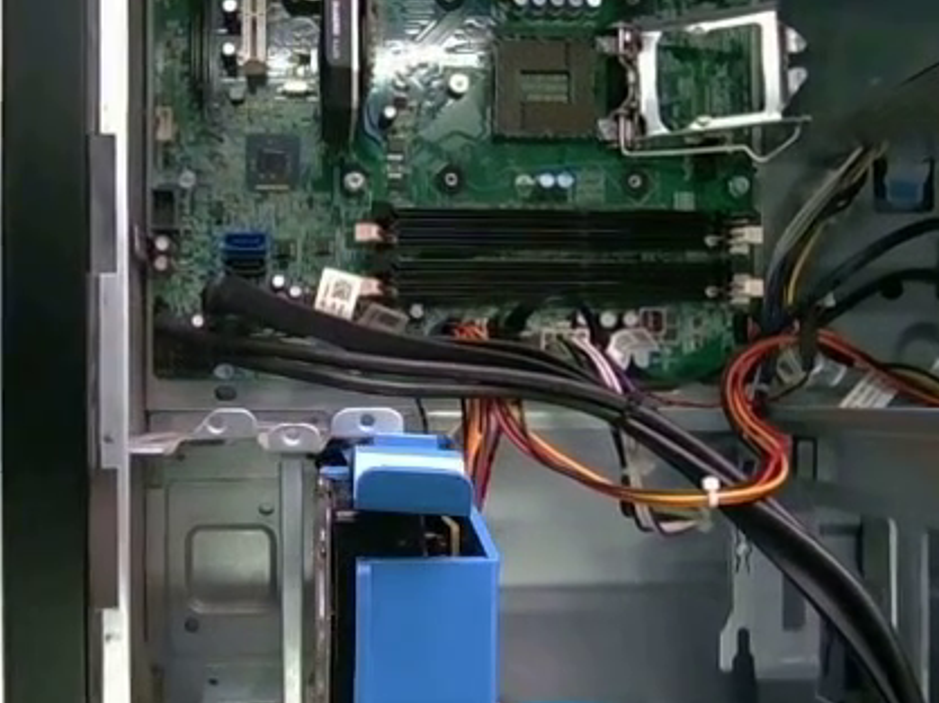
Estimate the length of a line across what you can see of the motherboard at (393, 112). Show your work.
Real size: about 24.3 cm
Opposite edges: (152, 111), (781, 115)
Size in the image = sqrt((781 - 152)^2 + (115 - 111)^2) = 629 px
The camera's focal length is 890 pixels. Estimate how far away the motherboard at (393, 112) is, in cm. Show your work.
Depth = focal length * real size / size in the image = 890 * 24.3 / 629 = 34.4 cm
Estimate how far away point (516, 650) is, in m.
0.37
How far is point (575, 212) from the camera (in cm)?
35.5
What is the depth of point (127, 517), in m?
0.20
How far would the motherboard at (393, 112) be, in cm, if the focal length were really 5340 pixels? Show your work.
Depth = focal length * real size / size in the image = 5340 * 24.3 / 629 = 206.3 cm
